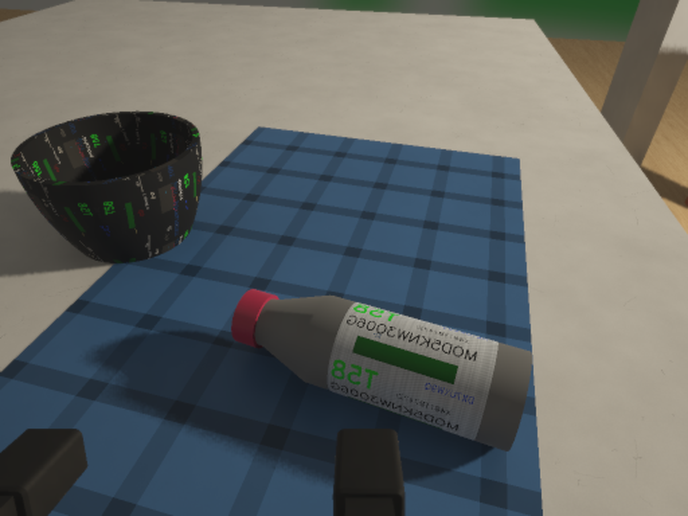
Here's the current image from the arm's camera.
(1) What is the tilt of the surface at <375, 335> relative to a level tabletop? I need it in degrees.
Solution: 17°
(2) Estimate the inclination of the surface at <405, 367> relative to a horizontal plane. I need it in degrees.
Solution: 42°
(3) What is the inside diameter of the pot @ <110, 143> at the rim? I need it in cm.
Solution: 10.9 cm
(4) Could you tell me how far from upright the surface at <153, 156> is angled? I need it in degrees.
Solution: 13°
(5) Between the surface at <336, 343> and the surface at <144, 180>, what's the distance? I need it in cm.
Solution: 16.2 cm
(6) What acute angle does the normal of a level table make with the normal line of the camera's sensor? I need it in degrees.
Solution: 52°
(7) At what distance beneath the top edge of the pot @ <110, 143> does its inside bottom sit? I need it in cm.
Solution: 6.3 cm
